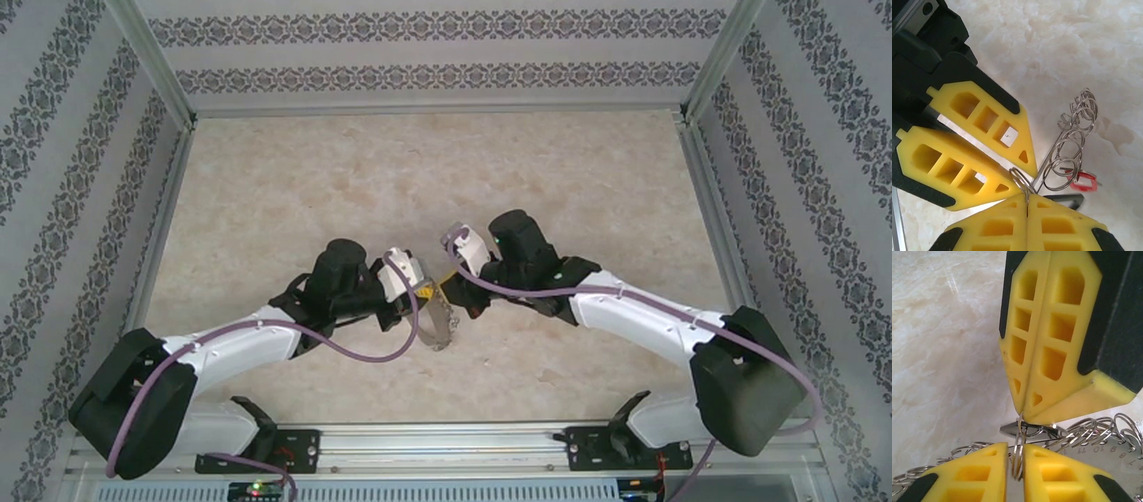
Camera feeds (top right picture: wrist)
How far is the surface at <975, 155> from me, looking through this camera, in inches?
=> I'd estimate 4.1 inches.
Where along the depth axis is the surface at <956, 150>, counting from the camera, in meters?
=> Close to 0.094 meters.
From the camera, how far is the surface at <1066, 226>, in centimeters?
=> It's 7.1 centimeters away.
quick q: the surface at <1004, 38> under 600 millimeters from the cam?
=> yes
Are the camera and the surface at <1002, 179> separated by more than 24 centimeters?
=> no
